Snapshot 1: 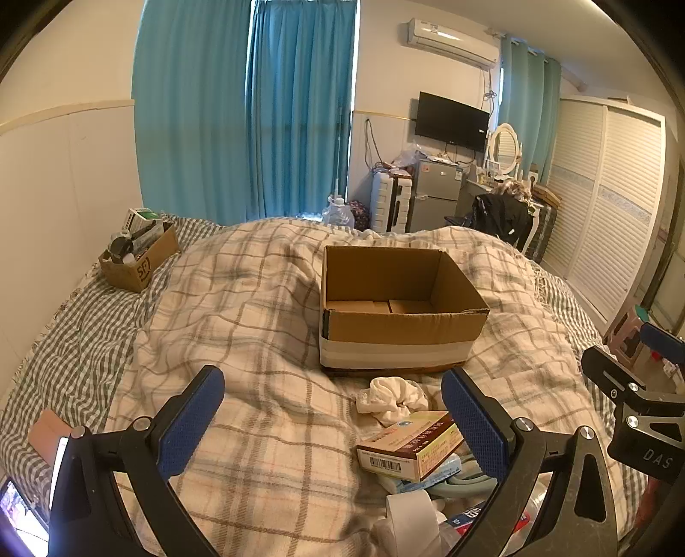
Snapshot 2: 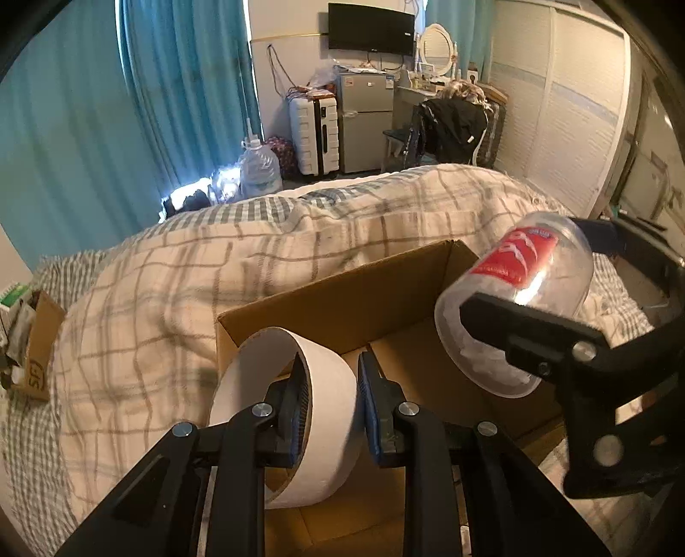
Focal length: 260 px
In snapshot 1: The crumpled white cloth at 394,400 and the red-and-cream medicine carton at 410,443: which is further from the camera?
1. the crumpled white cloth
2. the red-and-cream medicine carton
1.
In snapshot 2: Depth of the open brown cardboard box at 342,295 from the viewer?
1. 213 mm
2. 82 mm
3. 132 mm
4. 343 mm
1.
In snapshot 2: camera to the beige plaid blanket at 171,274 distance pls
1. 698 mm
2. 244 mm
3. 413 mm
2.
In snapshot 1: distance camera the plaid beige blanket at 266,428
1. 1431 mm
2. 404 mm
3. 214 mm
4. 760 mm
3.
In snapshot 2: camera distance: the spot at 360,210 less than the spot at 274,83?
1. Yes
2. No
1.
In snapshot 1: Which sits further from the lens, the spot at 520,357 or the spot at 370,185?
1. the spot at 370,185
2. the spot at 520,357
1.
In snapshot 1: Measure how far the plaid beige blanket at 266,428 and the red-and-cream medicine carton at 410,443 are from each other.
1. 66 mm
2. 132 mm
2.
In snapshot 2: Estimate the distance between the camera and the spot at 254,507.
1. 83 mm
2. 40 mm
2.
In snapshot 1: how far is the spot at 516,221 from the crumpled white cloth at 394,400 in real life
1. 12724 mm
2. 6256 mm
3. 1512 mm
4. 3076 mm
3.
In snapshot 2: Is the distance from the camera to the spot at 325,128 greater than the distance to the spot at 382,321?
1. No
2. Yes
2.
